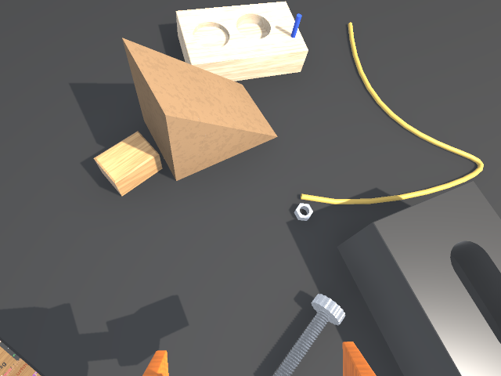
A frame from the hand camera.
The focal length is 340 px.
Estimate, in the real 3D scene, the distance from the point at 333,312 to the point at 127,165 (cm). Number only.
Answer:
18.4
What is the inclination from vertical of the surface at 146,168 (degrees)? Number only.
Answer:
0
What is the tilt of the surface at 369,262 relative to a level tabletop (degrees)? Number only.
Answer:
90
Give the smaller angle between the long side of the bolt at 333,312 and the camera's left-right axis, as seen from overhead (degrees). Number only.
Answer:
49
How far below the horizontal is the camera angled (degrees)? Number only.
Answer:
65
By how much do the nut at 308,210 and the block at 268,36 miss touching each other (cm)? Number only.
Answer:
14.1
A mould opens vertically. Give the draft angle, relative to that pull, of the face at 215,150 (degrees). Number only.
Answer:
0
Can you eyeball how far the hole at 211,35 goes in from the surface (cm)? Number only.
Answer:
0.5
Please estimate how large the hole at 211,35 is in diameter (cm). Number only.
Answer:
3.4
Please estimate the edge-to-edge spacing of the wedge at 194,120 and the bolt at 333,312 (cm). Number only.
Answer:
13.5
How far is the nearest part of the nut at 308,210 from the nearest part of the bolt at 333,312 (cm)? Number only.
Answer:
6.1
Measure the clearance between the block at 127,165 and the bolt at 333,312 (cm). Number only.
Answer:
16.0
